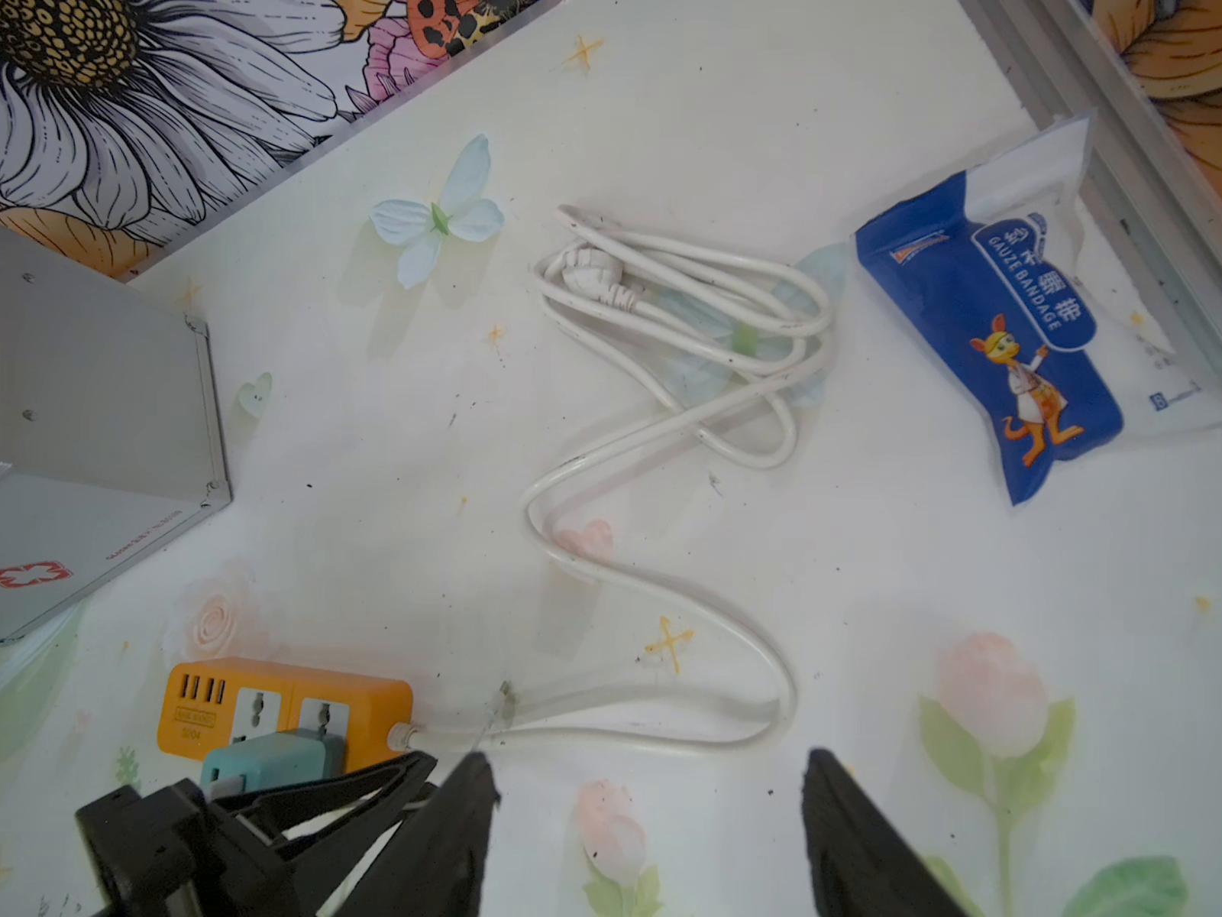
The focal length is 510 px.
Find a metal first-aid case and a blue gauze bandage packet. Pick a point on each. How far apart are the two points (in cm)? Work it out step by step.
Metal first-aid case: pixel (75, 463), depth ≈ 29.7 cm
Blue gauze bandage packet: pixel (967, 253), depth ≈ 23.2 cm
Difference in the image plane ≈ 48.4 cm
Depth difference = 29.7 - 23.2 = 6.5 cm
Straight-line distance = sqrt(difference in the image plane^2 + depth difference^2) = sqrt(48.4^2 + 6.5^2) = 48.8 cm
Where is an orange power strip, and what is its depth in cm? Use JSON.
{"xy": [228, 698], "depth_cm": 31.2}
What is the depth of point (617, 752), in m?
0.27
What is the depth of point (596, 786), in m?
0.27
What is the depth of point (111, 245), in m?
0.48
